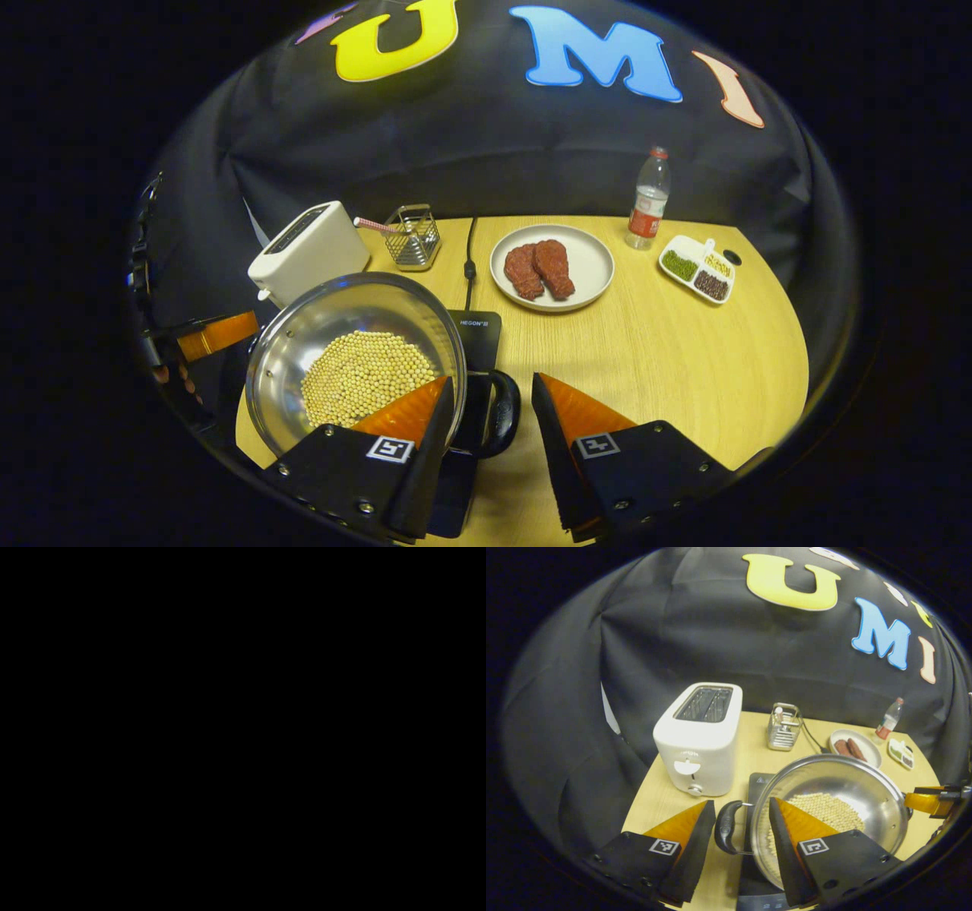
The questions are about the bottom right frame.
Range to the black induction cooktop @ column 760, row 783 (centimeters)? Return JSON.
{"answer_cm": 28.9}
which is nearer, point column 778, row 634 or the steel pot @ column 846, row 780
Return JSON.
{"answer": "steel pot @ column 846, row 780"}
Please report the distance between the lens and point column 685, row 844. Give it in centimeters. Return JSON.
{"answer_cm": 7.0}
